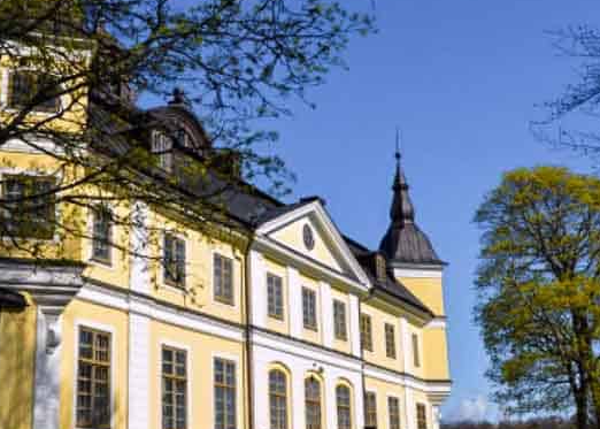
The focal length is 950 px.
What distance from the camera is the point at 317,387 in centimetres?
2748

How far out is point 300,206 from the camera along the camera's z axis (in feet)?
88.8

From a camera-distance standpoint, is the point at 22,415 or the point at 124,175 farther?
the point at 22,415

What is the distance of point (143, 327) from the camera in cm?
2002

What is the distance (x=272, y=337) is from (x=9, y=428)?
9.90 metres

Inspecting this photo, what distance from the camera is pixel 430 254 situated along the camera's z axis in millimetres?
38738

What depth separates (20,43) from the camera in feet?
26.8

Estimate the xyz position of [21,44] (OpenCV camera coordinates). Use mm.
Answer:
(-2483, -1515, 8381)

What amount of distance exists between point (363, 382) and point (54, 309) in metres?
15.4

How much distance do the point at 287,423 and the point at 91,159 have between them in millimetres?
17467

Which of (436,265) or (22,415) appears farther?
(436,265)

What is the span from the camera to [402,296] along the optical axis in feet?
114

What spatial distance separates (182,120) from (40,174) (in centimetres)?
185

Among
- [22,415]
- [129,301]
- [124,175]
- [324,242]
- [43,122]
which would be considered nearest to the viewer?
[43,122]

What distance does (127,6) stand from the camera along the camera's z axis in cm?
786

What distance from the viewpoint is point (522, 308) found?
96.7 ft

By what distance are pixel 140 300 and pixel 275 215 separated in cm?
653

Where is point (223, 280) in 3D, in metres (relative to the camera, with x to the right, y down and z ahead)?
(-1.88, 1.61, 23.44)

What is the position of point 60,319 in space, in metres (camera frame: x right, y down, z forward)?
(-4.36, 1.90, 17.36)

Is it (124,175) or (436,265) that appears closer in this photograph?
(124,175)

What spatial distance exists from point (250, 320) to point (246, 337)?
0.45 m

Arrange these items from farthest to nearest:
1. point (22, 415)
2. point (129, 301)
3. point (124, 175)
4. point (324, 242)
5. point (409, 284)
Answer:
point (409, 284) → point (324, 242) → point (129, 301) → point (22, 415) → point (124, 175)

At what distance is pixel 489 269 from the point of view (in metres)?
30.7
